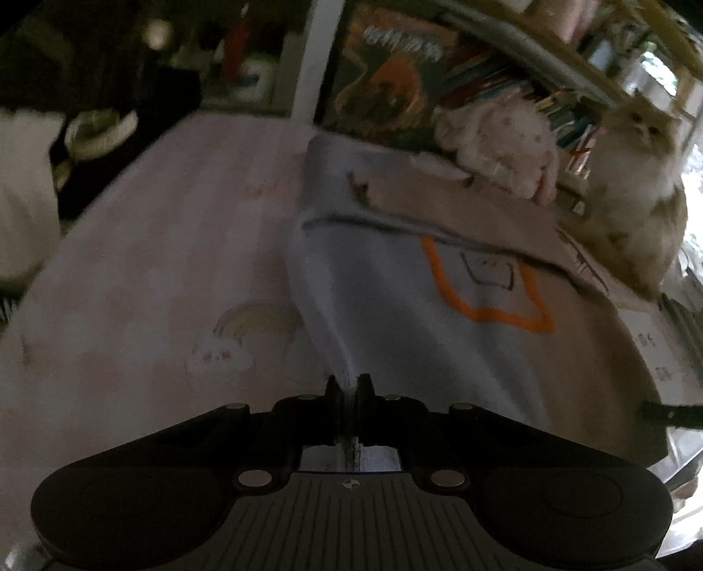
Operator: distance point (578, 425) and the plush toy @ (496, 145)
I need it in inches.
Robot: 18.1
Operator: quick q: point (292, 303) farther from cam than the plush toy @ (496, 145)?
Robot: No.
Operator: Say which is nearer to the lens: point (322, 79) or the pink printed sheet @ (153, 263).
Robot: pink printed sheet @ (153, 263)
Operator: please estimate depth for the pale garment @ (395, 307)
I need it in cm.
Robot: 23.0
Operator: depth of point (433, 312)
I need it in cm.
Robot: 24.0
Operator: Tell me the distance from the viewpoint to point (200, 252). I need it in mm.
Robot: 233
